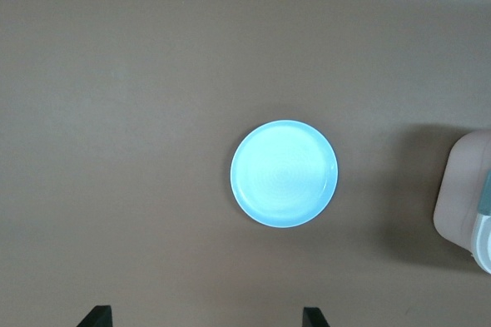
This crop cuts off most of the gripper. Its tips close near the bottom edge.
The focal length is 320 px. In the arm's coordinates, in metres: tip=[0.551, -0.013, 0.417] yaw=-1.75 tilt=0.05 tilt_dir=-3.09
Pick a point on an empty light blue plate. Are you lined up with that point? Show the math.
Empty light blue plate: at (285, 173)
Where the gripper would land: (219, 205)
Error right in the image ≈ 0.118 m
Error up in the image ≈ 0.056 m
Image right, in the arm's axes = (cos(yaw), sin(yaw)) = (cos(-1.75), sin(-1.75)) = (-0.178, -0.984)
Image up, in the arm's axes = (-sin(yaw), cos(yaw)) = (0.984, -0.178)
Move = error right × image right + error up × image up = 0.118 × (-0.178, -0.984) + 0.056 × (0.984, -0.178) = (0.034, -0.126) m
Goal = tip + move = (0.551, -0.013) + (0.034, -0.126) = (0.585, -0.139) m
Distance to move = √(0.034² + (-0.126)²) = 0.131 m
Lined up (within 0.02 m)? 0.131 ≥ 0.02, so no
